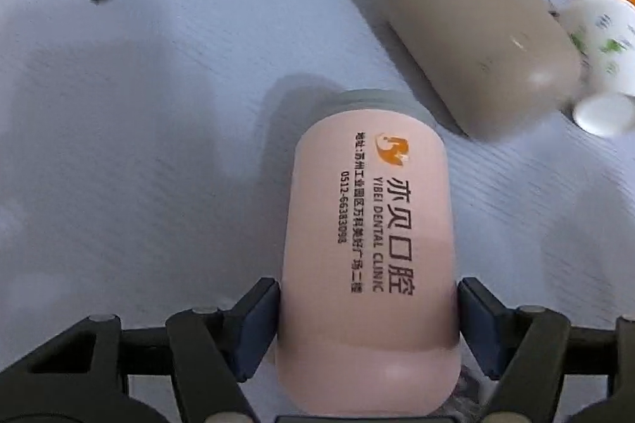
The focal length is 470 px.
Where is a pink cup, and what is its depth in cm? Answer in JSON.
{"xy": [368, 255], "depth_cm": 13.4}
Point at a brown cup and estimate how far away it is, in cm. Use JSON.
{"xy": [478, 35], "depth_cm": 21.1}
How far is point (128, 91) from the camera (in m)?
0.21
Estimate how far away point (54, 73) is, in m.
0.20
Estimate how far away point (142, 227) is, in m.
0.18
